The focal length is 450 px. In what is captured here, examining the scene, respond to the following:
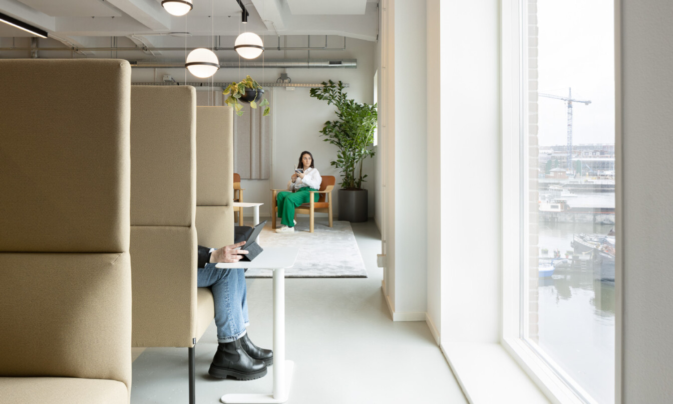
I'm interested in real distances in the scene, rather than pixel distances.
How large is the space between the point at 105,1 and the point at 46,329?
6.38 metres

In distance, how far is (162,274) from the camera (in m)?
1.78

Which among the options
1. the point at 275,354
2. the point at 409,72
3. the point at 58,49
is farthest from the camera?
the point at 58,49

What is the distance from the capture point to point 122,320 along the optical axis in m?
1.19

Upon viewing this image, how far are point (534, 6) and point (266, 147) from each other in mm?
7138

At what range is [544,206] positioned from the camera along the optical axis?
2049mm

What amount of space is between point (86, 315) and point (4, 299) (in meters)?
0.22

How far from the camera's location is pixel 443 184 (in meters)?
2.43

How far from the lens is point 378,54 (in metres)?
7.26

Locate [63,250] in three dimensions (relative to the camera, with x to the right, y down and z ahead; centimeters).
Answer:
(-71, 13, 118)

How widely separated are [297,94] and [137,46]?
10.1ft

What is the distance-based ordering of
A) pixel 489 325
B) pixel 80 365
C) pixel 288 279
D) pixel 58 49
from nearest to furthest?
1. pixel 80 365
2. pixel 489 325
3. pixel 288 279
4. pixel 58 49

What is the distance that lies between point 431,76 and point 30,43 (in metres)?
8.53

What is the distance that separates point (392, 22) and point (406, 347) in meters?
2.08

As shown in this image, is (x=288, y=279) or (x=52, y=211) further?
(x=288, y=279)

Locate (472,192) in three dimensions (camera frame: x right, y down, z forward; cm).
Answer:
(73, -5, 243)

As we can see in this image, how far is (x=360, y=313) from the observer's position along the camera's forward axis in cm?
311

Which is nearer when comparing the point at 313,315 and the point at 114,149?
the point at 114,149

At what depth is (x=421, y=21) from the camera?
2.89 metres

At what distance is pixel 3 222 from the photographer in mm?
1176

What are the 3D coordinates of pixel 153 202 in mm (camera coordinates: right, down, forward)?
(-713, 3, 1765)

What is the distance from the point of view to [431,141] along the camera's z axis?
2.72 metres

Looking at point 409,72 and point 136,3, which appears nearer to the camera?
point 409,72
